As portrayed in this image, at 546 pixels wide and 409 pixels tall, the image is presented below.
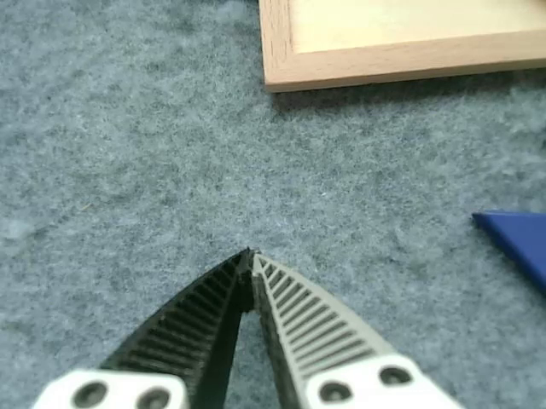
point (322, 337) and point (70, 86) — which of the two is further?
point (70, 86)

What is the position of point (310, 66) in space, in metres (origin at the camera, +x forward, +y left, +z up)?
(0.125, -0.012, 0.045)

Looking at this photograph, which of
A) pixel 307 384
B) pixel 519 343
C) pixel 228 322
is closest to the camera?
pixel 307 384

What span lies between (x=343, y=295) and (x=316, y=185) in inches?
1.48

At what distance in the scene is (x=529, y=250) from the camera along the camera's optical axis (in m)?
0.117

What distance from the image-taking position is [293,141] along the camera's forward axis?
0.133m

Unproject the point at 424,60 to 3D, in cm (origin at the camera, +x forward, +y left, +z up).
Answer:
(12.4, -4.8, 4.6)

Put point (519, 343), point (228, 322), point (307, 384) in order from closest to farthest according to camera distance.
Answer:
point (307, 384)
point (228, 322)
point (519, 343)

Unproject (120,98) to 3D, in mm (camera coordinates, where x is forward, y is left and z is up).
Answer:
(138, 54, 38)

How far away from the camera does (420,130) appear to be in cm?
13.0

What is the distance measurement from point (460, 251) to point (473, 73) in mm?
58

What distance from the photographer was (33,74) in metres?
0.141

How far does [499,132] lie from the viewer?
128mm

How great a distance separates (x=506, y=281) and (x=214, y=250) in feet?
0.315

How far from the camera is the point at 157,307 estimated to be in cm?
13.3

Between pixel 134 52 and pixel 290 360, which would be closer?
pixel 290 360

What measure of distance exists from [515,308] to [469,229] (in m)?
0.029

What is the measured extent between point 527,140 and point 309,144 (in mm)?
72

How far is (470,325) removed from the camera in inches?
4.91

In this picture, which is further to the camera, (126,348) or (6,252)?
(6,252)

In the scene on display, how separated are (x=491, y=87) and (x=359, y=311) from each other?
0.285 ft

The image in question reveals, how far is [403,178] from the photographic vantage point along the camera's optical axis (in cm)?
12.9

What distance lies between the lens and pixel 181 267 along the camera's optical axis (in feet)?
0.434
